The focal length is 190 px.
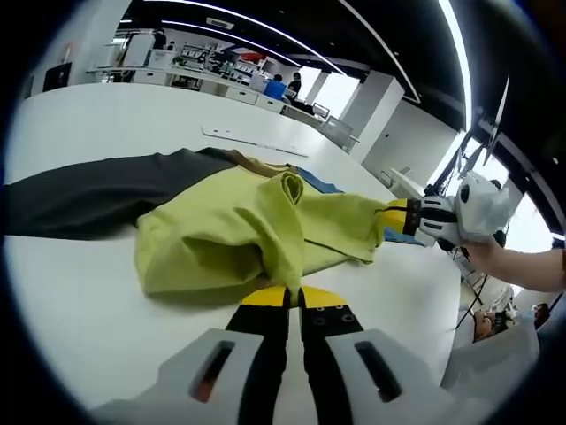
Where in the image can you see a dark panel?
(80, 204)

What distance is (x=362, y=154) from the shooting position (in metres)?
4.23

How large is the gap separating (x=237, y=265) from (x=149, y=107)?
0.49 metres

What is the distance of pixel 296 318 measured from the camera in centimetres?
13.2

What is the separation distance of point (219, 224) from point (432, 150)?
511.0 centimetres

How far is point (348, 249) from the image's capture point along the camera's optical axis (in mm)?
231

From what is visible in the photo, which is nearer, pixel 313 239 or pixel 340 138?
pixel 313 239

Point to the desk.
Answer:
[107, 310]

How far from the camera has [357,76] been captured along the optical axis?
442.7cm

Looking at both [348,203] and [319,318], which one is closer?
[319,318]

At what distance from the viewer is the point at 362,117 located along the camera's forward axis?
3.72m

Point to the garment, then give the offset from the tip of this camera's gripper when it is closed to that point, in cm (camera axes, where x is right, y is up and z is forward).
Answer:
[239, 235], offset (-2.9, 3.4, -1.5)

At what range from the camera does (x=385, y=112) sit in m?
3.59

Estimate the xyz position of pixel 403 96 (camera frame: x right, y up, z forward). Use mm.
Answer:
(3076, 3045, 3759)

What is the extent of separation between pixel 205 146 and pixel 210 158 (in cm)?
5.5

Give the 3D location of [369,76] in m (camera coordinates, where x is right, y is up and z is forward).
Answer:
(1.915, 3.241, 3.467)

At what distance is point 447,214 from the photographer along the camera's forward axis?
0.19 metres

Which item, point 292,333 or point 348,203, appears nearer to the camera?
point 292,333

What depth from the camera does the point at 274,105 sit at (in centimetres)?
217.6

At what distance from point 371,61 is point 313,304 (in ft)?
16.83
